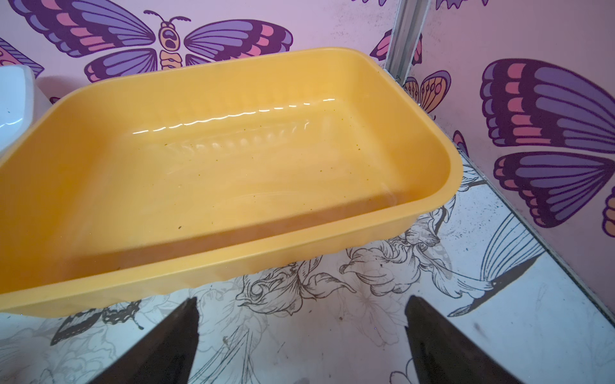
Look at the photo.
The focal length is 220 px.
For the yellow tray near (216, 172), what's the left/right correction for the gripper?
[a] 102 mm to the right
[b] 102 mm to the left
b
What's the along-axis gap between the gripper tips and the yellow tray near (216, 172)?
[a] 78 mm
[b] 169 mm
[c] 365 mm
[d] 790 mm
b
